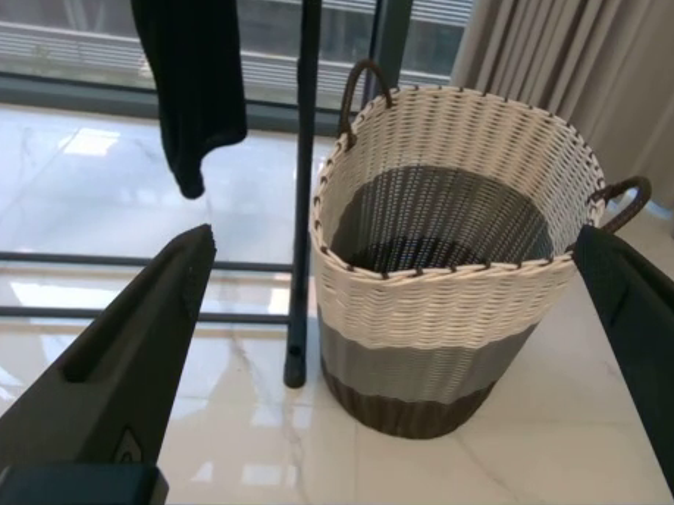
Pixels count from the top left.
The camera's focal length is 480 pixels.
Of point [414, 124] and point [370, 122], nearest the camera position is point [370, 122].
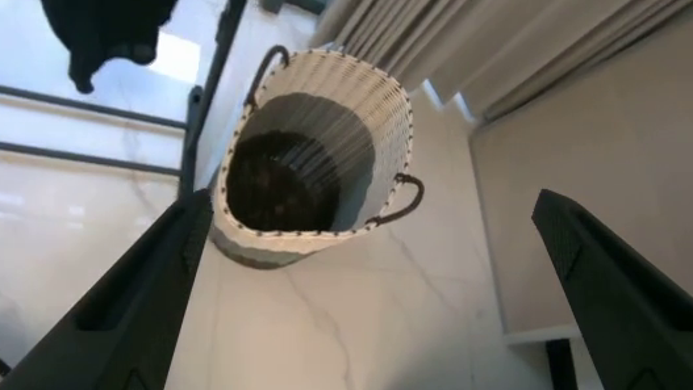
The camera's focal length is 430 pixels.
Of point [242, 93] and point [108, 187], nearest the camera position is point [108, 187].
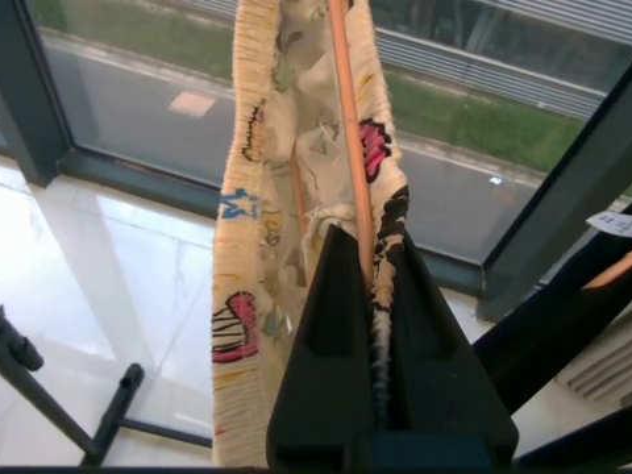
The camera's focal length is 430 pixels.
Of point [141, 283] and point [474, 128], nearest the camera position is point [474, 128].
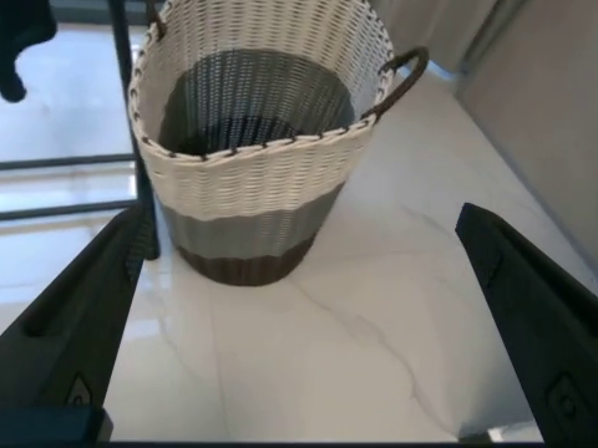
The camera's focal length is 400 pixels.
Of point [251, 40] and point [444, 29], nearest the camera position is point [251, 40].
